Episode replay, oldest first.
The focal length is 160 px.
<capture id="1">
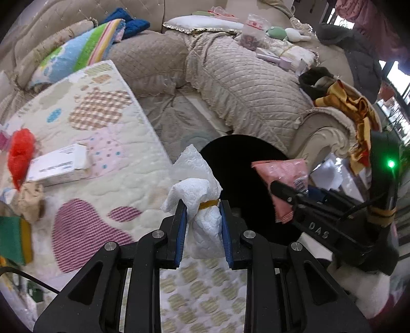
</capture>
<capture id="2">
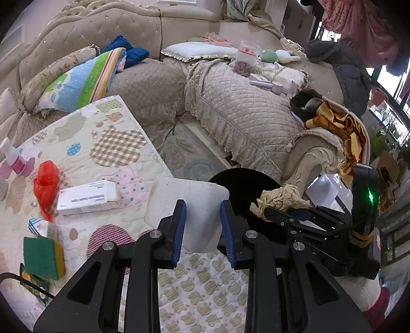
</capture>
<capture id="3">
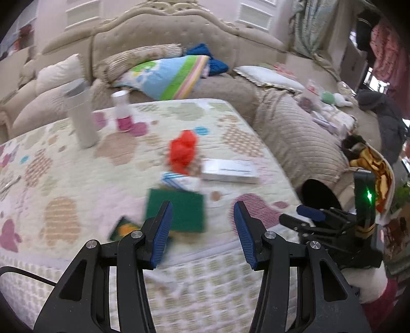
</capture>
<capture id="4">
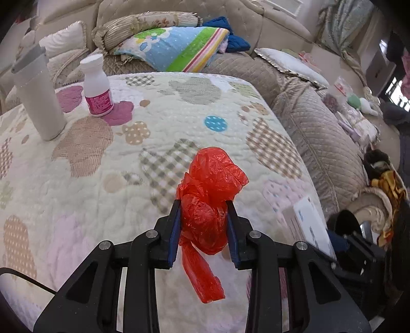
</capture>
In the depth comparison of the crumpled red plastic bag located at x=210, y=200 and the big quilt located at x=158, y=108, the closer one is the crumpled red plastic bag.
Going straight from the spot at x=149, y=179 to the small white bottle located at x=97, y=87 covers 18 cm.
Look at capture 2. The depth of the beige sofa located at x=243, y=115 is 74 cm.
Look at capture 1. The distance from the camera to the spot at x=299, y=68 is 67 cm.
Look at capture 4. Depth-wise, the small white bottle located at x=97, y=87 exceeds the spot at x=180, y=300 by 6 cm.
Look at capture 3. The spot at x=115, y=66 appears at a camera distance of 70 cm.
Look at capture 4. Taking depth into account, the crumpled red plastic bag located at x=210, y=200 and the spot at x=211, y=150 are 4 cm apart.
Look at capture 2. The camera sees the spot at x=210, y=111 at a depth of 96 cm.
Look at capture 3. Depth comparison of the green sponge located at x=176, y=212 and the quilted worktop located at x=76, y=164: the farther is the quilted worktop.
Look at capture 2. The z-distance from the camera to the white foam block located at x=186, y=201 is 12 cm.
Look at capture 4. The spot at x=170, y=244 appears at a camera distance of 8 cm.
